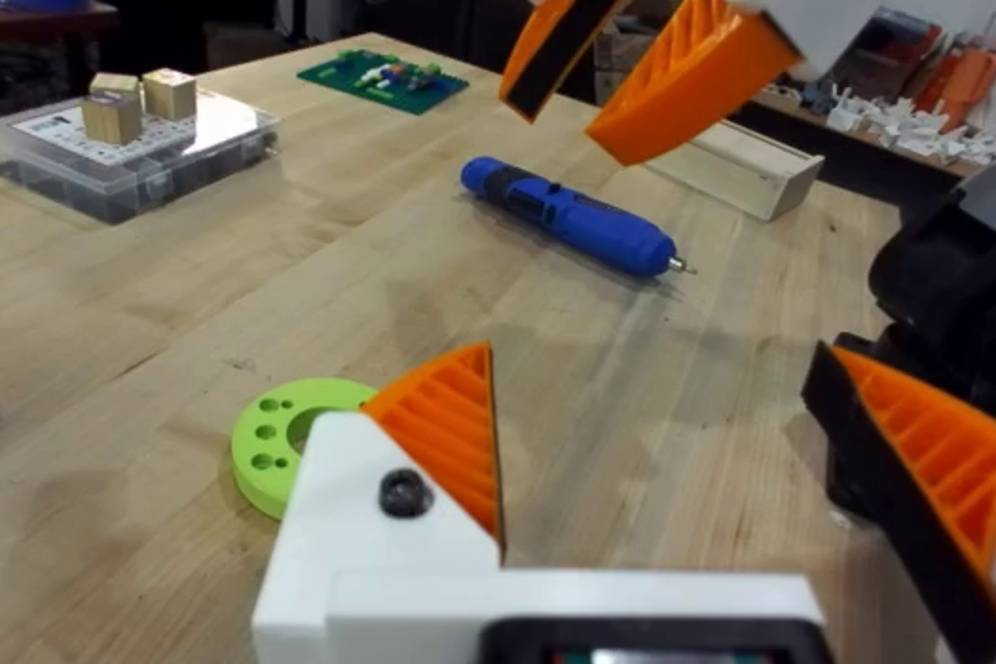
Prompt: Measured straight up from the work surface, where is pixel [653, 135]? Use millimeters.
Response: Its height is 211 mm.

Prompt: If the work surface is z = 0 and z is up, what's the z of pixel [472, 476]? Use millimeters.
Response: It's 199 mm up.

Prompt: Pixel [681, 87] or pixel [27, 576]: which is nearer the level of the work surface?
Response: It's pixel [27, 576].

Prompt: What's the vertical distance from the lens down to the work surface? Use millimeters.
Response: It's 272 mm up.

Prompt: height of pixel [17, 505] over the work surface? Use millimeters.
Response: Its height is 0 mm.

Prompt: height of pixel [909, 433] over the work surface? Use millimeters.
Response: It's 210 mm up.

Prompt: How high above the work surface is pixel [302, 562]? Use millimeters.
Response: It's 201 mm up.

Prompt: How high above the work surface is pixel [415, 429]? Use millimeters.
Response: It's 198 mm up.

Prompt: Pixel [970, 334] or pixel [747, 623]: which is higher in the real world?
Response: It's pixel [747, 623].

